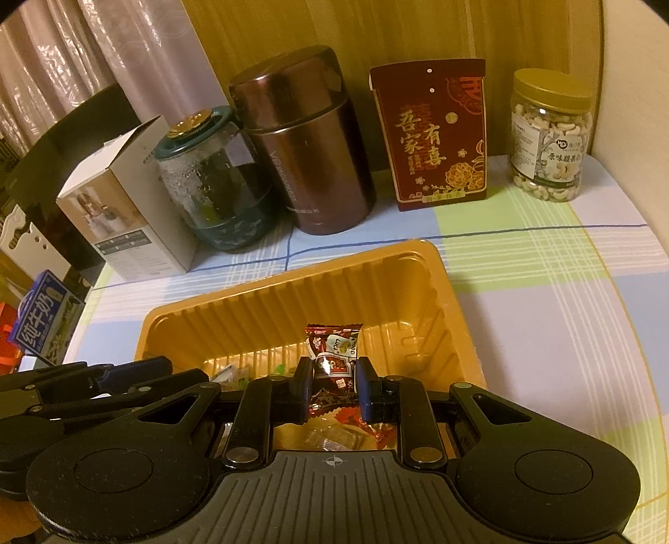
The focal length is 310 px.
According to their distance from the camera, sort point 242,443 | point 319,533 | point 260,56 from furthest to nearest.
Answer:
point 260,56 > point 242,443 > point 319,533

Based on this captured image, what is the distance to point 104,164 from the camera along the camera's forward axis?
262mm

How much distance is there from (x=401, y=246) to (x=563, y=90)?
0.830ft

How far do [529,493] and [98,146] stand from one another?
0.82 metres

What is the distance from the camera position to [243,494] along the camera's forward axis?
4.5cm

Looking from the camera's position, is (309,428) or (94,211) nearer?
(309,428)

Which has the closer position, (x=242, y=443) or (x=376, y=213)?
(x=242, y=443)

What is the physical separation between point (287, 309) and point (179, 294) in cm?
19.7

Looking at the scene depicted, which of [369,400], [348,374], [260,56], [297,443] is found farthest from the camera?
[260,56]

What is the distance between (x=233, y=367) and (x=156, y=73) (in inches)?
53.82

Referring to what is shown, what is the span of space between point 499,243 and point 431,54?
0.23 meters

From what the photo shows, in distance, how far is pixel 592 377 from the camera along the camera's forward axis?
0.602ft

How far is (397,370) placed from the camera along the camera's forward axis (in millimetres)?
244

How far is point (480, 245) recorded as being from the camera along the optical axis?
29.3cm

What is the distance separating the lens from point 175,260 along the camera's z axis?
0.37 metres

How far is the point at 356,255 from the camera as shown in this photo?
23.9cm

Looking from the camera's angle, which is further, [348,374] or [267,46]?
[267,46]

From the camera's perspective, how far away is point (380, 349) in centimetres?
25.9

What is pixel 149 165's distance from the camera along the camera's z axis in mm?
314

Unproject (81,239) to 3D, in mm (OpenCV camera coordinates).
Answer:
(-662, -134, 618)

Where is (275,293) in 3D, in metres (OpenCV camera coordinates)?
(-0.047, 0.003, 0.250)

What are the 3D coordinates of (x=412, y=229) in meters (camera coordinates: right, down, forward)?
(0.086, -0.066, 0.330)

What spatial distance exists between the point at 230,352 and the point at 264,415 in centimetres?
24.0
